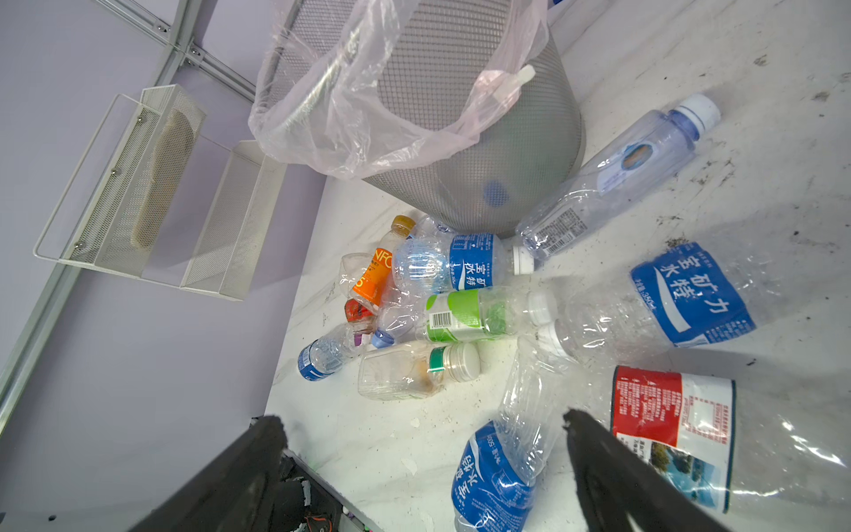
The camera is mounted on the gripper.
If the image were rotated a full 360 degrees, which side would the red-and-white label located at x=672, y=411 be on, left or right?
Right.
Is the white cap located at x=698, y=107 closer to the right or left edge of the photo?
Right.
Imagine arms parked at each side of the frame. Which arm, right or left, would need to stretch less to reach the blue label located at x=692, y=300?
Right.
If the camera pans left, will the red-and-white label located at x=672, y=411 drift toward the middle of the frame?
No.
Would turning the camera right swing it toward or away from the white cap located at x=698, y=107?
Toward.
